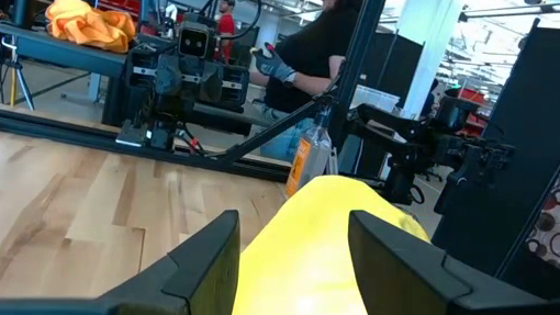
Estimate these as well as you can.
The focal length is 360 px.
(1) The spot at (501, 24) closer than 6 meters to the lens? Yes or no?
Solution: Yes.
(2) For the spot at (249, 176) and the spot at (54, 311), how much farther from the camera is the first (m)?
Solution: 0.76 meters.
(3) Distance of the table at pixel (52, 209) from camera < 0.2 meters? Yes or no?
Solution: No.
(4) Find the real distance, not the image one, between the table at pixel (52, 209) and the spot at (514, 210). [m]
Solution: 2.48 meters.
